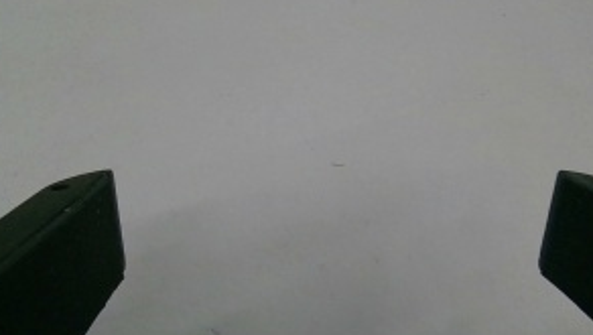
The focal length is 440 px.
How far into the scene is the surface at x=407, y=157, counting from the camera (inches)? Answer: 6.4
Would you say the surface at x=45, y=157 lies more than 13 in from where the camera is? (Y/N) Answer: N.
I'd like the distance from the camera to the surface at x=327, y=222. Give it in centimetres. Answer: 14.3
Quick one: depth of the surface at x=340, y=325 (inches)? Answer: 4.8
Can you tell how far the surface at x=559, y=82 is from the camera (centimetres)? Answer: 19.9
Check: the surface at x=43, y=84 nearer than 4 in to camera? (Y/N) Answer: N.
